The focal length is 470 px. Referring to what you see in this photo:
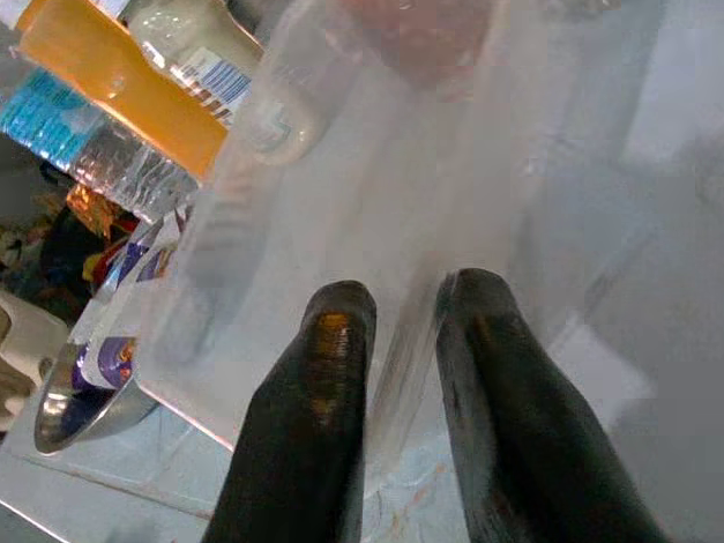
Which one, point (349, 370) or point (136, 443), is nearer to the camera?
point (349, 370)

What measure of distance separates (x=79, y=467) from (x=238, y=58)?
9.71 inches

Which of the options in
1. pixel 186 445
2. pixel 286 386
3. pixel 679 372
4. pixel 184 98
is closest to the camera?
pixel 286 386

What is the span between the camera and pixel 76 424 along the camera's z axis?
27.4 centimetres

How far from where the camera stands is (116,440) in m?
0.251

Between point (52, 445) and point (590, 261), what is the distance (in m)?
0.276

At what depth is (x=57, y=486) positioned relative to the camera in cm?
27.7

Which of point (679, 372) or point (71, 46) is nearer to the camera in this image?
point (679, 372)

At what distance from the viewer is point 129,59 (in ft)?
0.916

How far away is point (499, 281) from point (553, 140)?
0.305 ft

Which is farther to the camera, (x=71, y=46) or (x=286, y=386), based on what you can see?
(x=71, y=46)

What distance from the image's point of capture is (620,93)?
143mm

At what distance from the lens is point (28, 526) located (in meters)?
0.279

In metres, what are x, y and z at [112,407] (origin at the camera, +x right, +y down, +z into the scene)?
(-0.121, 0.066, 0.227)

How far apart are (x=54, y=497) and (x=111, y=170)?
23.2cm

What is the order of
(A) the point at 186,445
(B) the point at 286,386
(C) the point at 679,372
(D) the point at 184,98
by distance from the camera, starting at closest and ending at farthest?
1. (B) the point at 286,386
2. (C) the point at 679,372
3. (A) the point at 186,445
4. (D) the point at 184,98

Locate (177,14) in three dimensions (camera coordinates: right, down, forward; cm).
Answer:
(-9.4, -13.1, 23.5)

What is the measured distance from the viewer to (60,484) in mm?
274

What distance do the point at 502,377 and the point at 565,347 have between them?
0.199 ft

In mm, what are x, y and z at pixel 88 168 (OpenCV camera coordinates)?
(-214, -81, 362)

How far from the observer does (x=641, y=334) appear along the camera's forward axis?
0.344ft

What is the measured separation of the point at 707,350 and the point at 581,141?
0.092m

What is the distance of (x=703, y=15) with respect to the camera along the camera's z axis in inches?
5.27
